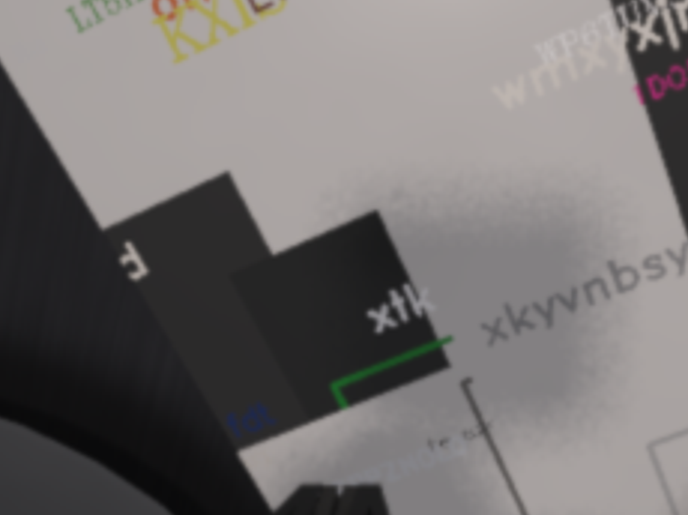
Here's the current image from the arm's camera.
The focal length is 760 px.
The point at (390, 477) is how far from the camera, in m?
0.191 m
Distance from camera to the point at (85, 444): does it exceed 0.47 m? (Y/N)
N
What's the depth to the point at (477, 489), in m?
0.188 m
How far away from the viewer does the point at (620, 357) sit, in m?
0.174 m
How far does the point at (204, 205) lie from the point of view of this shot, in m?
0.179 m
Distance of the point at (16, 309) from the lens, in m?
0.192 m
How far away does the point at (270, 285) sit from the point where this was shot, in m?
0.182 m
